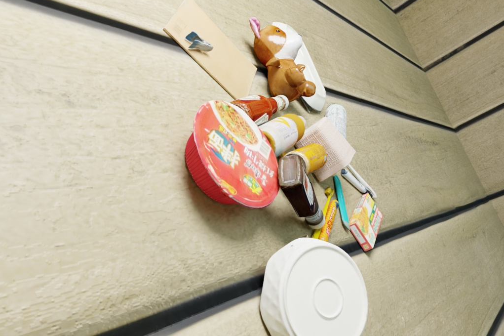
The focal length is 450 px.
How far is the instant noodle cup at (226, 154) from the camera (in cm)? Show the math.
Edges: (230, 102), (230, 204)
True span across the view ≈ 16.7 cm
Span in pixels = 204 - 102 = 102 px
Distance = focal length × true span / span in pixels = 450 × 16.7 / 102 = 73.7 cm
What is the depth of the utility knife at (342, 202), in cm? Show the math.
Edges: (335, 174), (347, 229)
True span across the view ≈ 13.3 cm
Span in pixels = √((347 - 335)² + (229 - 174)²) = 56 px
Distance = focal length × true span / span in pixels = 450 × 13.3 / 56 = 106.9 cm
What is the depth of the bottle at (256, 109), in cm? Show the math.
Edges: (231, 101), (289, 103)
True span across the view ≈ 11.7 cm
Span in pixels = √((289 - 231)² + (103 - 101)²) = 58 px
Distance = focal length × true span / span in pixels = 450 × 11.7 / 58 = 90.8 cm
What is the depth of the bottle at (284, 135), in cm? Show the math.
Edges: (268, 141), (305, 119)
True span across the view ≈ 8.6 cm
Span in pixels = √((305 - 268)² + (141 - 119)²) = 43 px
Distance = focal length × true span / span in pixels = 450 × 8.6 / 43 = 90.0 cm
